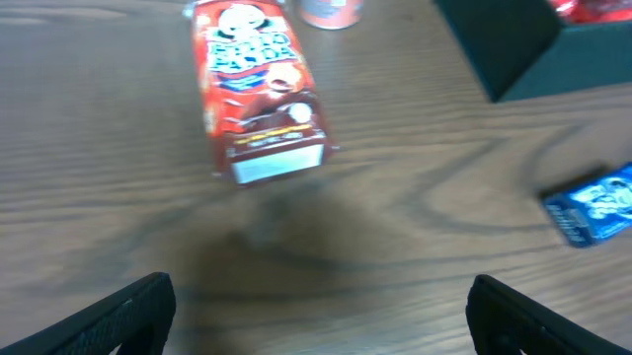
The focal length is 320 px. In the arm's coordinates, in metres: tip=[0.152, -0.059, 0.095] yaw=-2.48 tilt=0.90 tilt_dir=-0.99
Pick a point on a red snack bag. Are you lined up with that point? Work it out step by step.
Red snack bag: pixel (264, 119)
Going straight down, the gripper lands at: (296, 309)
Gap right in the picture ~ -0.026 m
Gap up in the picture ~ 0.105 m
Picture right, in the arm's axes = (cos(yaw), sin(yaw)) = (cos(-2.48), sin(-2.48)) = (-0.789, -0.614)
Picture up, in the arm's axes = (-sin(yaw), cos(yaw)) = (0.614, -0.789)
Move = gap right * picture right + gap up * picture up = -0.026 * (-0.789, -0.614) + 0.105 * (0.614, -0.789) = (0.085, -0.067) m
Target = tip + move = (0.152, -0.059) + (0.085, -0.067) = (0.237, -0.126) m
Length of the move = sqrt(0.085**2 + (-0.067)**2) = 0.108 m
Lined up (within 0.02 m)? 0.108 >= 0.02, so no
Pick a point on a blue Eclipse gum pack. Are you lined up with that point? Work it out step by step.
Blue Eclipse gum pack: pixel (589, 210)
Going straight down, the gripper lands at: (296, 309)
Gap right in the picture ~ 0.194 m
Gap up in the picture ~ 0.064 m
Picture right, in the arm's axes = (cos(yaw), sin(yaw)) = (cos(-2.48), sin(-2.48)) = (-0.789, -0.614)
Picture up, in the arm's axes = (-sin(yaw), cos(yaw)) = (0.614, -0.789)
Move = gap right * picture right + gap up * picture up = 0.194 * (-0.789, -0.614) + 0.064 * (0.614, -0.789) = (-0.114, -0.170) m
Target = tip + move = (0.152, -0.059) + (-0.114, -0.170) = (0.038, -0.229) m
Length of the move = sqrt((-0.114)**2 + (-0.170)**2) = 0.205 m
Lined up (within 0.02 m)? 0.205 >= 0.02, so no
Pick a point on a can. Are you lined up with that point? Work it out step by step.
Can: pixel (319, 15)
Going straight down, the gripper lands at: (296, 309)
Gap right in the picture ~ 0.010 m
Gap up in the picture ~ 0.236 m
Picture right, in the arm's axes = (cos(yaw), sin(yaw)) = (cos(-2.48), sin(-2.48)) = (-0.789, -0.614)
Picture up, in the arm's axes = (-sin(yaw), cos(yaw)) = (0.614, -0.789)
Move = gap right * picture right + gap up * picture up = 0.010 * (-0.789, -0.614) + 0.236 * (0.614, -0.789) = (0.137, -0.192) m
Target = tip + move = (0.152, -0.059) + (0.137, -0.192) = (0.289, -0.251) m
Length of the move = sqrt(0.137**2 + (-0.192)**2) = 0.236 m
Lined up (within 0.02 m)? 0.236 >= 0.02, so no
